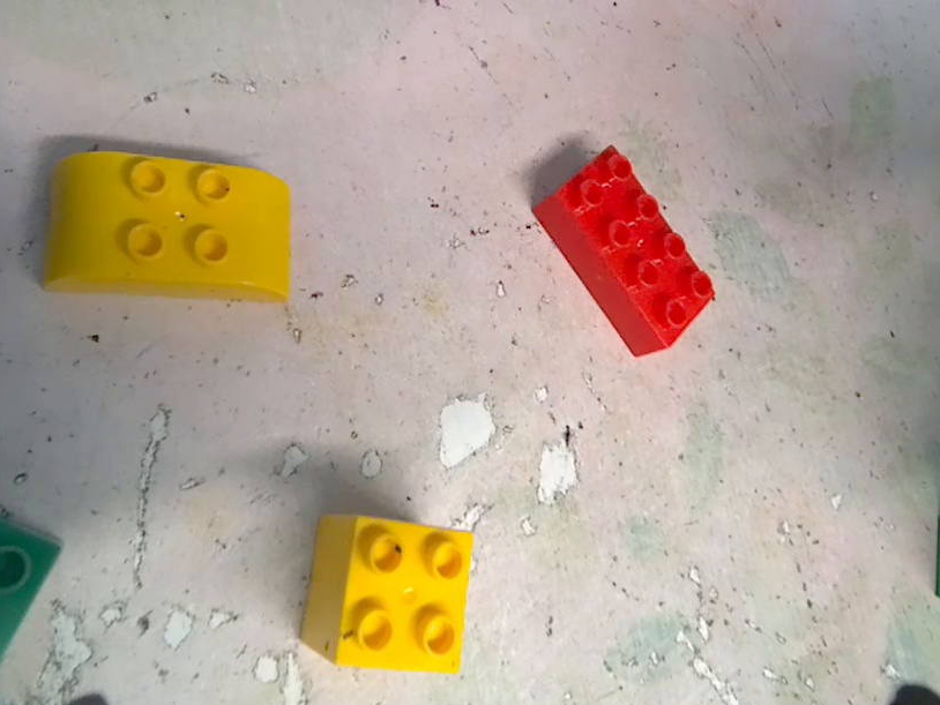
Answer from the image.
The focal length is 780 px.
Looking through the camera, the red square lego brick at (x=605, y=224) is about 26.5 centimeters away.
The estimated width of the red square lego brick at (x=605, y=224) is 3.5 centimeters.
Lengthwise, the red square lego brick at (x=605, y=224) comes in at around 6.2 centimeters.
